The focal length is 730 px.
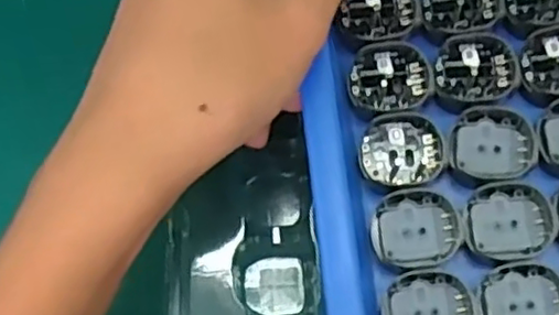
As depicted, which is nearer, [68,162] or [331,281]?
[68,162]

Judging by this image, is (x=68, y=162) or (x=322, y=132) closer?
(x=68, y=162)

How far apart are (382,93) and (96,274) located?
114 millimetres

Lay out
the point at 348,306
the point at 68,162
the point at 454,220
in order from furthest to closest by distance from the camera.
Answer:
the point at 454,220 → the point at 348,306 → the point at 68,162

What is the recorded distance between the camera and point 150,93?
7.48 inches

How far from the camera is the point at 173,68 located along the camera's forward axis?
19.3 centimetres

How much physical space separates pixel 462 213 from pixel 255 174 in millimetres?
73

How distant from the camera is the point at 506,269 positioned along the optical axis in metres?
0.23

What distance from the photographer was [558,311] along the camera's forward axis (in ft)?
0.73

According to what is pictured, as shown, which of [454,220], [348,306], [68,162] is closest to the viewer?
[68,162]

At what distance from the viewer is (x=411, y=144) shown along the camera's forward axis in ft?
0.79

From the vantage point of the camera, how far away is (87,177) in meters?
0.19

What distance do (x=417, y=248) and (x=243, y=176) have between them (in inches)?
2.58

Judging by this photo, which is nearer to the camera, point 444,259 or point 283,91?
point 283,91

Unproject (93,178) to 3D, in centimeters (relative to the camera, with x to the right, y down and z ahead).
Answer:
(-4.7, 0.5, 18.5)

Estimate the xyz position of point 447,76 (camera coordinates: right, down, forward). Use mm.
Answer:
(58, -28, 249)

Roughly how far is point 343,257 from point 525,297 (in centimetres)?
5.9

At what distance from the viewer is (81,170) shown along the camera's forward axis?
0.613ft

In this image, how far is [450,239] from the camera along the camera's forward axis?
9.16 inches

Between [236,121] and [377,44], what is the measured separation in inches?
2.96

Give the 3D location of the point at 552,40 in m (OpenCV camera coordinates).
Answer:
(0.095, -0.041, 0.250)

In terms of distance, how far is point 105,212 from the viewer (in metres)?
0.18

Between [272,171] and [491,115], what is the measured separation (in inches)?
3.07
